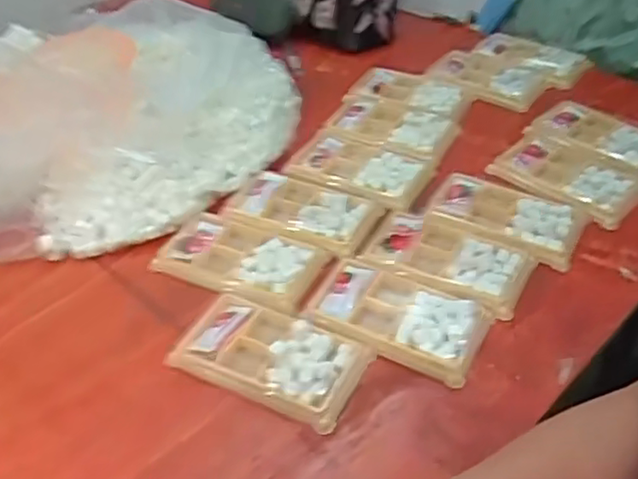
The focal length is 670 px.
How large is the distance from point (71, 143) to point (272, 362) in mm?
280

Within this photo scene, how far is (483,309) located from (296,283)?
0.153 metres

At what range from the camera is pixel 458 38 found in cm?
88.4

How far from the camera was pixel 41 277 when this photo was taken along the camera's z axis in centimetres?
58.1

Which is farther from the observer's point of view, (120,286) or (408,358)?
(120,286)

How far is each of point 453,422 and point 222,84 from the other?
0.422 m

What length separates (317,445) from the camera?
0.456 meters

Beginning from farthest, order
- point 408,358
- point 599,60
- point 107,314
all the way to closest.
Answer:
point 599,60
point 107,314
point 408,358

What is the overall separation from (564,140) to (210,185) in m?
0.363

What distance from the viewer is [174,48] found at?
743mm

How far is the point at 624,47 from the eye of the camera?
33.30 inches

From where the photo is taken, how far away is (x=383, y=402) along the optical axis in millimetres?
477

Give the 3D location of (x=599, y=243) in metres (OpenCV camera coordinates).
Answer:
(0.247, 0.003, 0.587)

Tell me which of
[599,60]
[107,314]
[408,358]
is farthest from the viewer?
[599,60]

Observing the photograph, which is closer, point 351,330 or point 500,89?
point 351,330

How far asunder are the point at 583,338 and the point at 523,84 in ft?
1.192

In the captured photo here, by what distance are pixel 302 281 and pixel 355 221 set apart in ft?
0.287

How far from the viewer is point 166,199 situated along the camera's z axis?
616mm

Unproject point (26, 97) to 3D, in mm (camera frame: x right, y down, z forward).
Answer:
(-251, -122, 578)

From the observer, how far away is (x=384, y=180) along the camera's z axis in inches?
25.88

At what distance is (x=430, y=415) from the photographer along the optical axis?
0.465m

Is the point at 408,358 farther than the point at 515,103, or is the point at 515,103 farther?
the point at 515,103

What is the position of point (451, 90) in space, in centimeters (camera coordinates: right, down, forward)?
(15.3, -17.2, 77.2)
